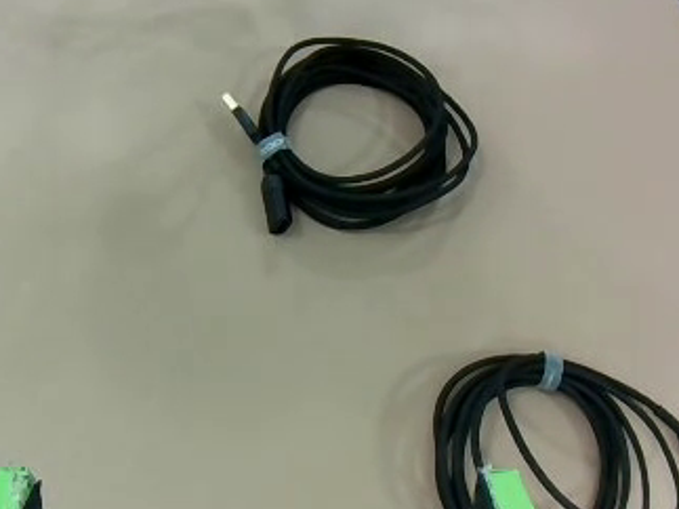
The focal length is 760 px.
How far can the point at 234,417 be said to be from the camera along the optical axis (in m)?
0.385

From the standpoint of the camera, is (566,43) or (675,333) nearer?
(675,333)

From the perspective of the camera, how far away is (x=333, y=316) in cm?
41.6

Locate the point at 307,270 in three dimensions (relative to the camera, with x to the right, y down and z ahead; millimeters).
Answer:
(-17, 9, 424)

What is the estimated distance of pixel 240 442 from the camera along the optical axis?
1.248ft

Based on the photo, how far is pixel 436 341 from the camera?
420 mm

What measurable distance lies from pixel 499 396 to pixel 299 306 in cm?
11.9

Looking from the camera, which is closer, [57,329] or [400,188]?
[57,329]

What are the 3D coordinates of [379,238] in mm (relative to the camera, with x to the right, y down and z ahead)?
(23, -9, 439)

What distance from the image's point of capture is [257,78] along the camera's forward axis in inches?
18.54

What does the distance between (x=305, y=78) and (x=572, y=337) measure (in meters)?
0.223

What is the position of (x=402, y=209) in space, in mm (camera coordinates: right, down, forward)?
(36, -26, 430)

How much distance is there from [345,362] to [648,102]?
300 mm

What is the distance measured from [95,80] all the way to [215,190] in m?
0.110

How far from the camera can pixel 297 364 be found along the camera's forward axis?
1.319 ft

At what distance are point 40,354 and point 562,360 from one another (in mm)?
283

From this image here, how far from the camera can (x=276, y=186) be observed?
42.3cm

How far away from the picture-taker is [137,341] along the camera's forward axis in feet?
1.289

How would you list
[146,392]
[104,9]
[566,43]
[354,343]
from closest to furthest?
[146,392], [354,343], [104,9], [566,43]

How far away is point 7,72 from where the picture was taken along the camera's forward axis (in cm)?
44.7

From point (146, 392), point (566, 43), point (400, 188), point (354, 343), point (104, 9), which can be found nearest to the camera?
point (146, 392)

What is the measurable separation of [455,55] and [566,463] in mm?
271
